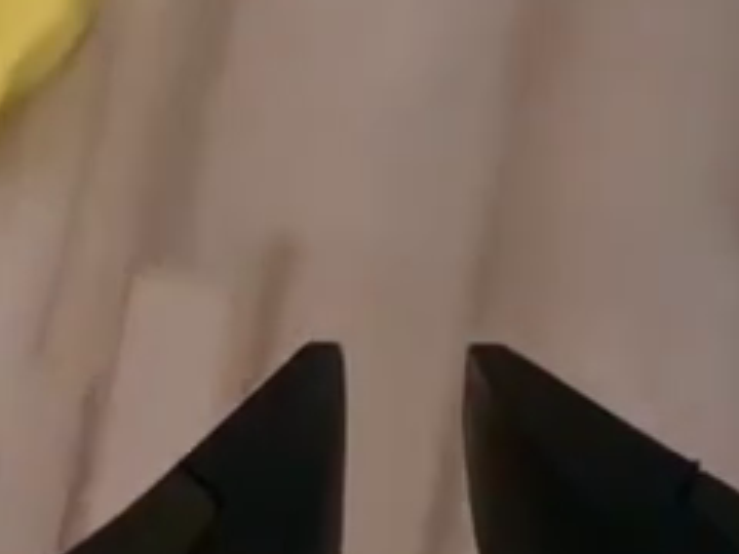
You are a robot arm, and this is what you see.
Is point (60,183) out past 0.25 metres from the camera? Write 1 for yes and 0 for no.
1
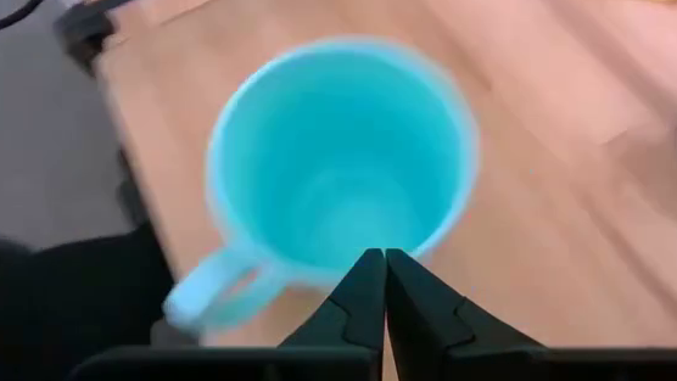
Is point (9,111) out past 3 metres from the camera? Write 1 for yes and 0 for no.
0
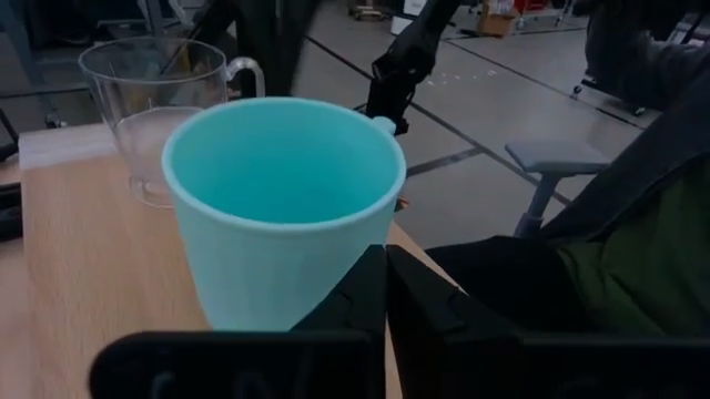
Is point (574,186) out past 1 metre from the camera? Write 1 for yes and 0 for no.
1
